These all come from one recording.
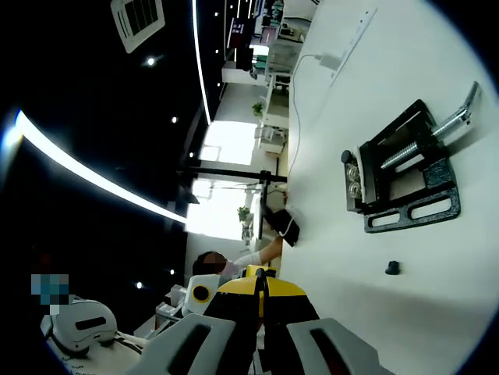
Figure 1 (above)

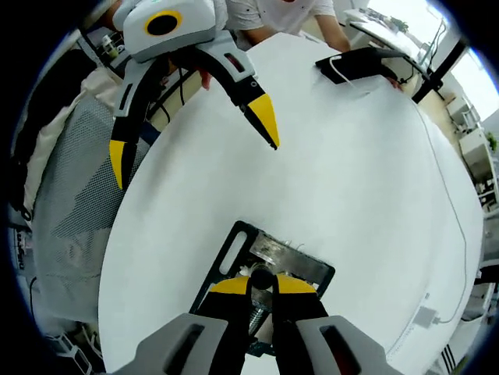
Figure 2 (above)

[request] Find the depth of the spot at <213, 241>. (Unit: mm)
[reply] 189
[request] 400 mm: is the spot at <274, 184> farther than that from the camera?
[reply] Nope
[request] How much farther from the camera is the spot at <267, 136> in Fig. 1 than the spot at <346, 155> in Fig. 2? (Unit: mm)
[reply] 4052
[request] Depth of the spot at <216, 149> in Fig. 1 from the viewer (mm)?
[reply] 4555
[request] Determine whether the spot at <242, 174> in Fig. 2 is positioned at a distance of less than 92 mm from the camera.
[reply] Nope
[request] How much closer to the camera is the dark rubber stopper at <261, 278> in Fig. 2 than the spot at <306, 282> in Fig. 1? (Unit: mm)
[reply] 266
